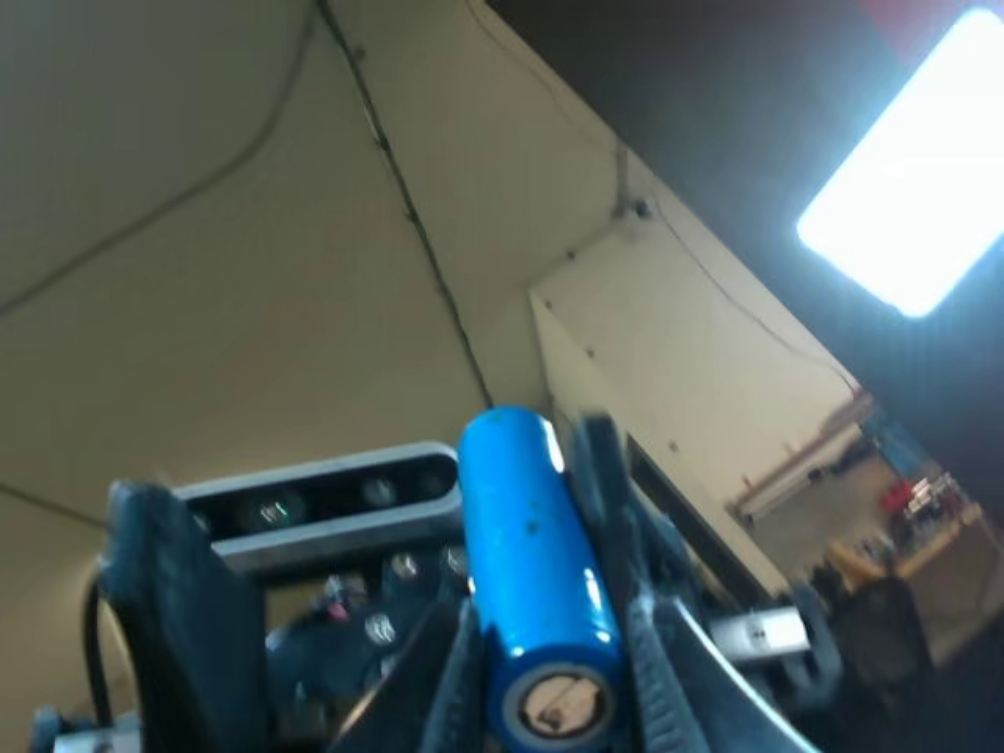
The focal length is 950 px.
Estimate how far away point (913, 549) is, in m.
2.64
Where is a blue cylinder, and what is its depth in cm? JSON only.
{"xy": [552, 639], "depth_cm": 9.7}
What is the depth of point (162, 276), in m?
2.66
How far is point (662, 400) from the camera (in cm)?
335.8
